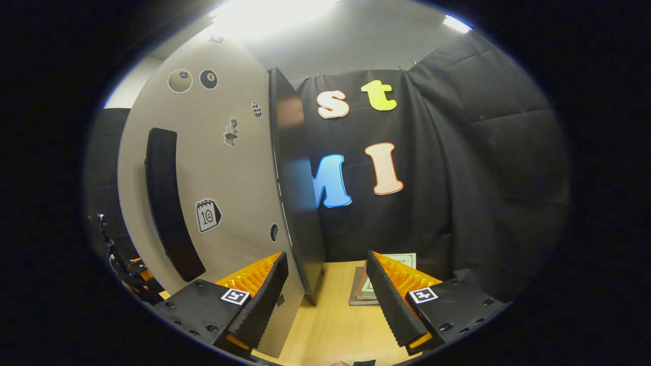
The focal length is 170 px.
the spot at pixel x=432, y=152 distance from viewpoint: 26.9in
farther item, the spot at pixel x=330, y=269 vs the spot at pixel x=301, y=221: the spot at pixel x=330, y=269
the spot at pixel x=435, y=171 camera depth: 26.6in
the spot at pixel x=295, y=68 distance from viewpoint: 37.6in
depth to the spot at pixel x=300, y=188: 19.6in
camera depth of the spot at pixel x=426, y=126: 27.1in
